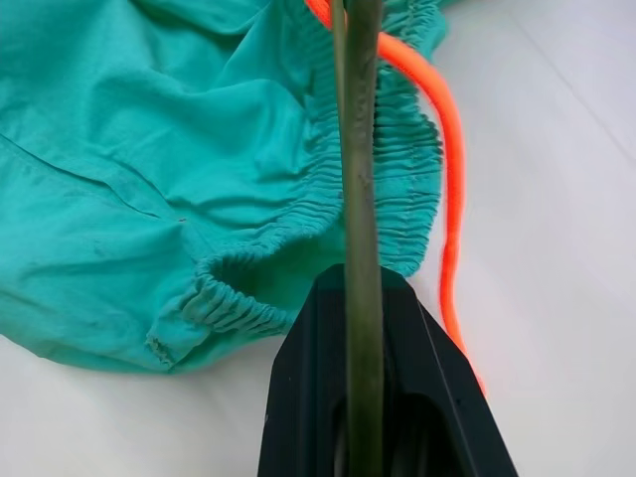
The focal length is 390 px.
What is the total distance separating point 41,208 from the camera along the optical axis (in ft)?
0.44

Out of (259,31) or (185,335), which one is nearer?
(185,335)

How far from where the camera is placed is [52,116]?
0.482ft

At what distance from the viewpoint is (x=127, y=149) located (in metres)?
0.14

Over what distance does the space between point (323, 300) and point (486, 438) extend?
0.03 metres

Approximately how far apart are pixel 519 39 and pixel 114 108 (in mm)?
284

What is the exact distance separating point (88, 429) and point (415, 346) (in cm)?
13.5

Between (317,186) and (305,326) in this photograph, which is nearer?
(305,326)

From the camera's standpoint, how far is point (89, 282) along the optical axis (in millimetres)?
121

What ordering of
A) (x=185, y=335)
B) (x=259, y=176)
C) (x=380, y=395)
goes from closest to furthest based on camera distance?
(x=380, y=395) → (x=185, y=335) → (x=259, y=176)

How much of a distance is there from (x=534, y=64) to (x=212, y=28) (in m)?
0.24

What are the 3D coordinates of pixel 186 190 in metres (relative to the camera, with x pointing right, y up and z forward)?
(-0.045, 0.017, 0.139)

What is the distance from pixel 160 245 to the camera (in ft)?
0.41

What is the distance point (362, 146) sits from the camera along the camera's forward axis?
0.06 m

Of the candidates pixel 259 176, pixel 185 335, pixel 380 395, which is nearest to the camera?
pixel 380 395

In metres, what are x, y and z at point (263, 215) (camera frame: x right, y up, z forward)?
(-0.017, 0.008, 0.134)

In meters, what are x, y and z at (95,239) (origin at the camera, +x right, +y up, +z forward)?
(-0.069, 0.000, 0.124)

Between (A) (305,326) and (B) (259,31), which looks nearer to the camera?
(A) (305,326)

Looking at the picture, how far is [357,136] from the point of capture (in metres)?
0.06

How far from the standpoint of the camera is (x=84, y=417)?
0.14 meters

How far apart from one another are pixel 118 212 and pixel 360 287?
102 millimetres

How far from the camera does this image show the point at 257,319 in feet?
0.34
